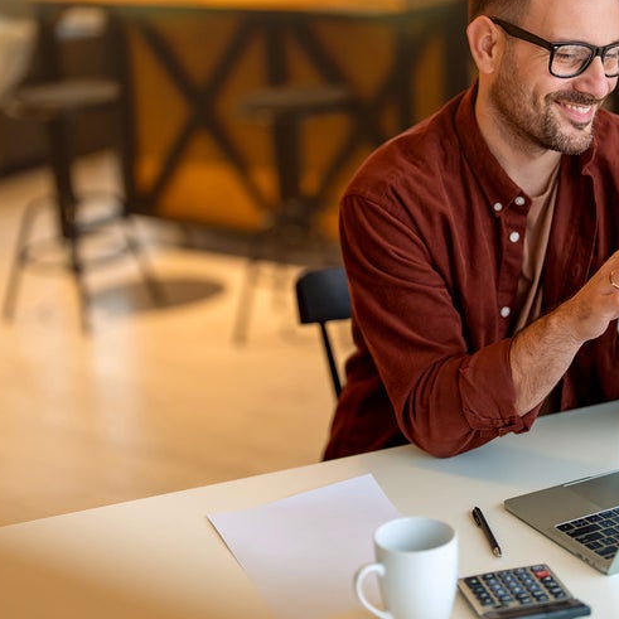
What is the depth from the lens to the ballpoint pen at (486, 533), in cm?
234.8
